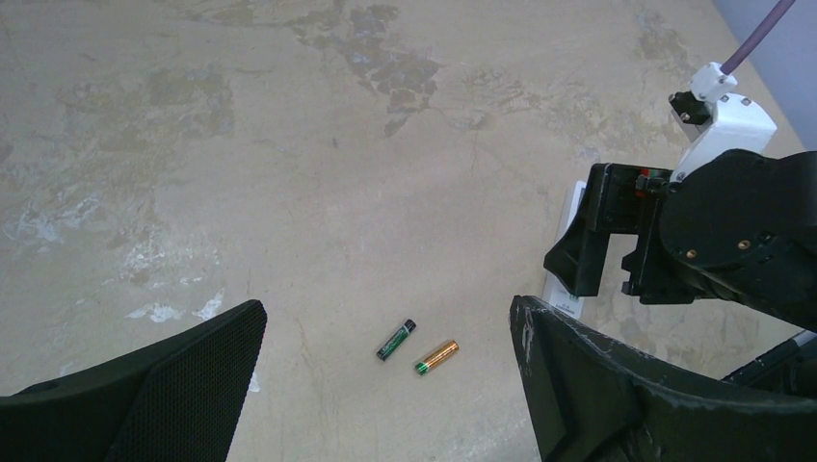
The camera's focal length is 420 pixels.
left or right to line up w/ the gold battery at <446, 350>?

Right

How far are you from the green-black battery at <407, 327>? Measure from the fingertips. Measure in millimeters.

About 230 mm

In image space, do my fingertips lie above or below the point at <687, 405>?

Above

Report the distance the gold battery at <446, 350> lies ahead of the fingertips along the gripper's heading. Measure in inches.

About 3.5 in

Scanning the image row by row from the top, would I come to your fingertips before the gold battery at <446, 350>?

Yes

